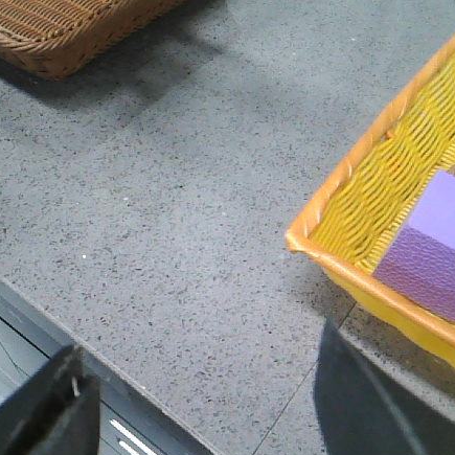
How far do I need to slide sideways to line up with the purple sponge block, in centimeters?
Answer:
Right by 14.5 centimeters.
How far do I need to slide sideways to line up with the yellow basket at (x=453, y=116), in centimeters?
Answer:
Right by 21.7 centimeters.
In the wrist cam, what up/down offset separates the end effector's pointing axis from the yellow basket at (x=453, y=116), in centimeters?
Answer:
Up by 1.2 centimeters.
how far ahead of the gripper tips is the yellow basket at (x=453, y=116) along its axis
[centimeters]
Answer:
35.7 centimeters.
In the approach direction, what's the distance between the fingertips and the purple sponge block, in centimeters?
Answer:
18.2 centimeters.
